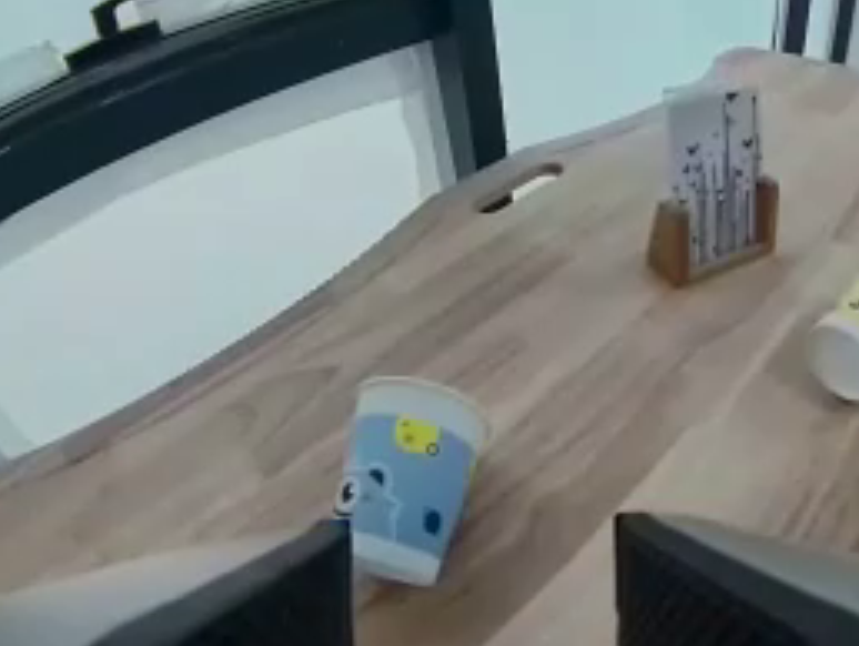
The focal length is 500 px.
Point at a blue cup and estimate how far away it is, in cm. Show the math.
Pixel: (407, 477)
Endpoints: (382, 576), (430, 382)
Size in pixels = √((430 - 382)² + (576 - 382)²) = 200 px
Actual size ≈ 8.9 cm
Depth = focal length · actual size / size in pixels = 500 · 8.9 / 200 = 22.2 cm
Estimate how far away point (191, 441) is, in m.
0.306
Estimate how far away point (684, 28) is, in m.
1.214
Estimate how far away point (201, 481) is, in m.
0.280
